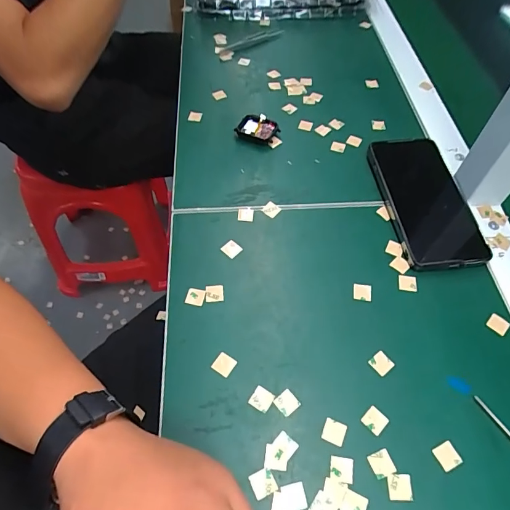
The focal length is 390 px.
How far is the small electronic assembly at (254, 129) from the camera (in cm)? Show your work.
Edges: (233, 130), (280, 130)
True size ≈ 5.5 cm
Size in the image = 280 − 233 = 47 px
Depth = focal length × true size ÷ size in the image = 390 × 5.5 ÷ 47 = 45.6 cm
